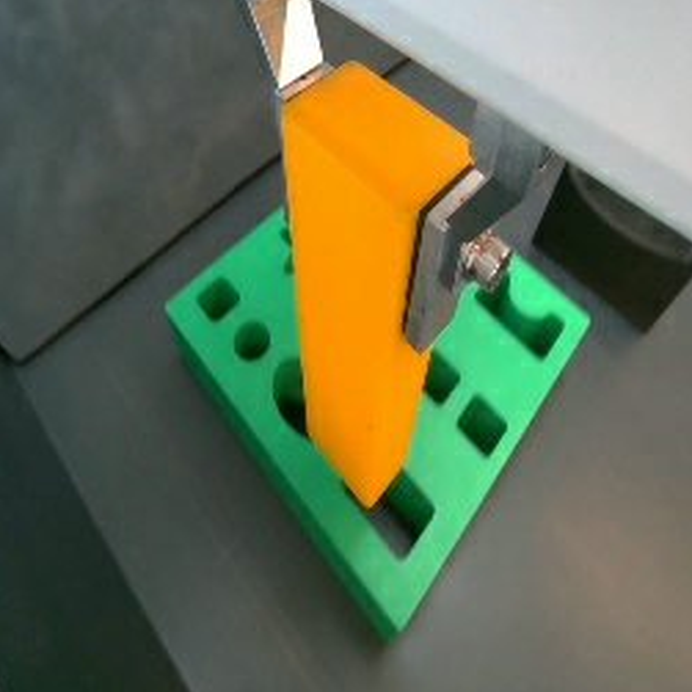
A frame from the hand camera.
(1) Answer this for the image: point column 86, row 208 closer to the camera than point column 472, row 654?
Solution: no
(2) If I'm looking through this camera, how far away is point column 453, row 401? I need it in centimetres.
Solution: 29.5 cm
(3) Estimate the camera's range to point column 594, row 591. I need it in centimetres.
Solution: 29.3 cm
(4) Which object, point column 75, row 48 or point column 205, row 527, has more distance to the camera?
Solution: point column 75, row 48
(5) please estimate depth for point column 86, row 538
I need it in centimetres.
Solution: 27.1 cm
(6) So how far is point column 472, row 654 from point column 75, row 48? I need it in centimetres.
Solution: 45.0 cm
